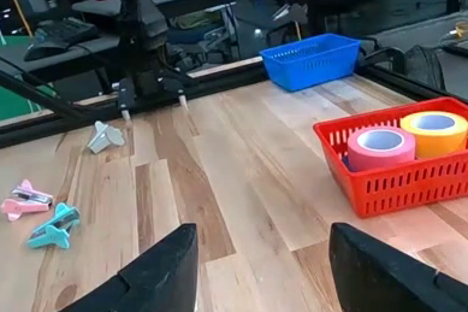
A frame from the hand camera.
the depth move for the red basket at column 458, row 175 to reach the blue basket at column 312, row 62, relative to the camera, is farther
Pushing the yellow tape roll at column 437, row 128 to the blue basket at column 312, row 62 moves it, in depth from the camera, farther
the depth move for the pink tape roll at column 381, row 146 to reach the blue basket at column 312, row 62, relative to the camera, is farther
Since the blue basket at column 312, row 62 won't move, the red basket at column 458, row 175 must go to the left in the image to meet it.
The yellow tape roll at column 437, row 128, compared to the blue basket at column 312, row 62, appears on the right side in the image.
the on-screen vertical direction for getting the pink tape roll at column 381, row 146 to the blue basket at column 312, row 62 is up
